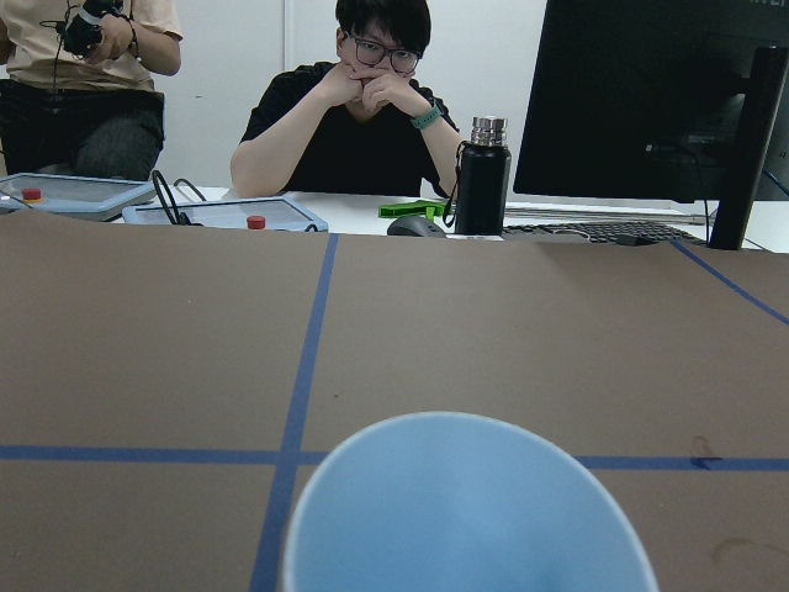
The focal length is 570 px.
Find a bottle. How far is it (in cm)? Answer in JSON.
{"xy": [486, 157], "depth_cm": 78.3}
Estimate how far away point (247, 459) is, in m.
0.280
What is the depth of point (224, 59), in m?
2.235
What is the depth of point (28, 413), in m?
0.303
